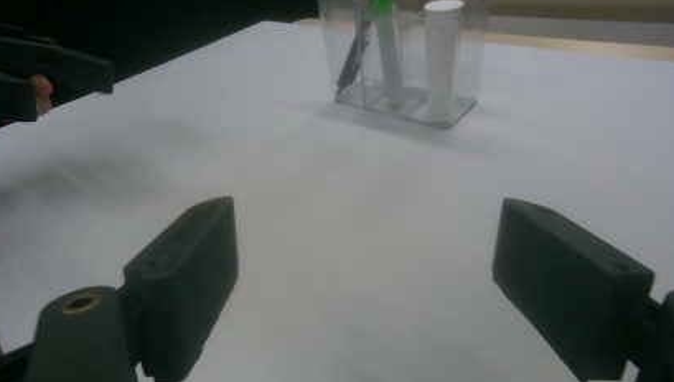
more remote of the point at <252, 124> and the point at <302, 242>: the point at <252, 124>
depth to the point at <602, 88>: 31.3 cm
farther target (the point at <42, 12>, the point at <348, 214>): the point at <42, 12>
